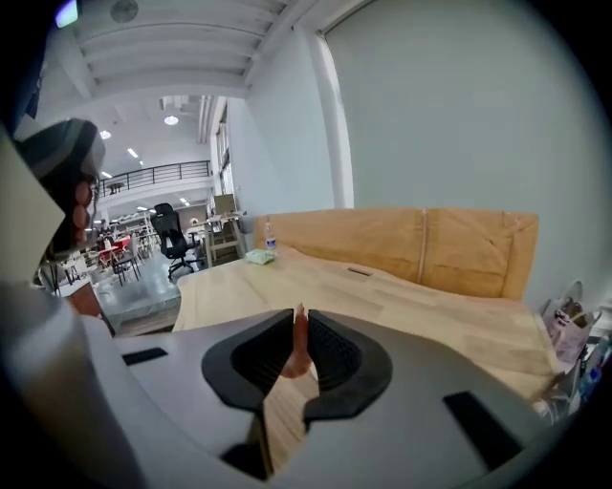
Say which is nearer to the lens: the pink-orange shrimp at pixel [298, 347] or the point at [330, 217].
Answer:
the pink-orange shrimp at pixel [298, 347]
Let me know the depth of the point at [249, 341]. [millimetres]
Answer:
65 millimetres
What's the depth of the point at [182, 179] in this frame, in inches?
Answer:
198.6 inches
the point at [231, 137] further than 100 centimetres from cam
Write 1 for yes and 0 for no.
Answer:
1
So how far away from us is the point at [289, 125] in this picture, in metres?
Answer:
0.936 metres
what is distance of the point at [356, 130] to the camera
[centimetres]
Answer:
72.9 centimetres
